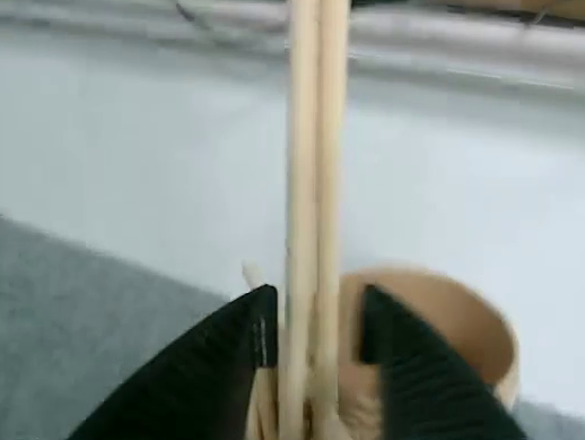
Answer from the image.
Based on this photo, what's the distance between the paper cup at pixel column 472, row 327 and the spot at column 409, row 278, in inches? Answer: About 1.2 inches.
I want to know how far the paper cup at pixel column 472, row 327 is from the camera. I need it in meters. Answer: About 0.202 meters.
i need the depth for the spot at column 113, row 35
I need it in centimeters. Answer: About 42.7 centimeters.
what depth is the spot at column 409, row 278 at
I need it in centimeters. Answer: About 21.2 centimeters.
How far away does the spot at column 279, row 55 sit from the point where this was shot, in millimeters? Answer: About 359 millimeters.
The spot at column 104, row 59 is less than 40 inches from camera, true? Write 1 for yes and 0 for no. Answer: 1
